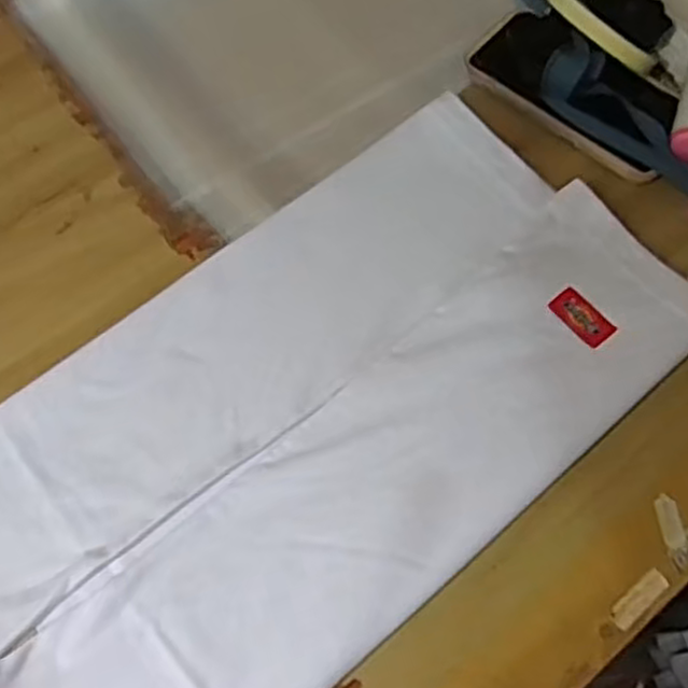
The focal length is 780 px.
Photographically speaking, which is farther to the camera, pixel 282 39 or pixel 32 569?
pixel 282 39

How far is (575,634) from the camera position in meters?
0.409

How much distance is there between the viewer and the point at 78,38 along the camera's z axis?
0.584 metres

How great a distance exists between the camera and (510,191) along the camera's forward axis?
51.8 cm

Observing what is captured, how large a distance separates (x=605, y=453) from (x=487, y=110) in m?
0.253

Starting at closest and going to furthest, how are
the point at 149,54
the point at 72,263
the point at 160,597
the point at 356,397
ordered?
the point at 160,597
the point at 356,397
the point at 72,263
the point at 149,54

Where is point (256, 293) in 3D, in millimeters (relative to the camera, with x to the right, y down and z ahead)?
(-54, -32, 487)

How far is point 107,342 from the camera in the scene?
48.1 cm

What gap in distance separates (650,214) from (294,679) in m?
0.360

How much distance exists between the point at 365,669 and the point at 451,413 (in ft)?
0.479

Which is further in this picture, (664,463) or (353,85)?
(353,85)

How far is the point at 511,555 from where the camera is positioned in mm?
424

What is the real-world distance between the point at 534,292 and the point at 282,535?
215mm

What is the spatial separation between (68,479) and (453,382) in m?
0.229

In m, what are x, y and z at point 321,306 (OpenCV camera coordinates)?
(-0.014, -0.024, 0.484)

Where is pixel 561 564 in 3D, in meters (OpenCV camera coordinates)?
(0.119, 0.120, 0.424)

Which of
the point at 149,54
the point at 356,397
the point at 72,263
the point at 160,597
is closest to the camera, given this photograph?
the point at 160,597

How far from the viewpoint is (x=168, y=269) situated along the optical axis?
1.676ft

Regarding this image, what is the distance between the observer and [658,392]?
1.521ft

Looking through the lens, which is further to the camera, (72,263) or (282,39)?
(282,39)

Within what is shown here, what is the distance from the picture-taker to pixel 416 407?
456mm

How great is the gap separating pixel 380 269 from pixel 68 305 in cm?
20.2

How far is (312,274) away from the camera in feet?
1.612
